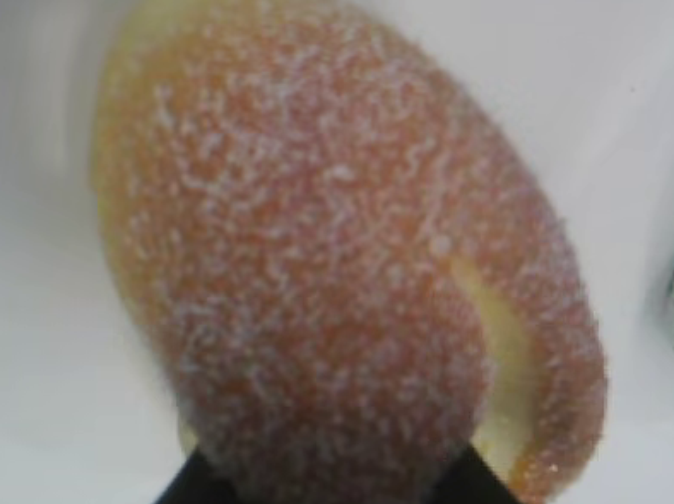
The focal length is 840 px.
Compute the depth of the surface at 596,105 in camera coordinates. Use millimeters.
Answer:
Approximately 170 mm
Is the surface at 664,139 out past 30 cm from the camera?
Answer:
No
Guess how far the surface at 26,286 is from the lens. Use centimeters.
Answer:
Approximately 12.1 cm
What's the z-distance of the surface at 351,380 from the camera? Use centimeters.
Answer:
Approximately 7.9 cm
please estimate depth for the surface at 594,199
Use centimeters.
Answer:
Approximately 19.0 cm
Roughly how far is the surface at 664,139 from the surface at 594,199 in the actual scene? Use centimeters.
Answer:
Approximately 2.1 cm
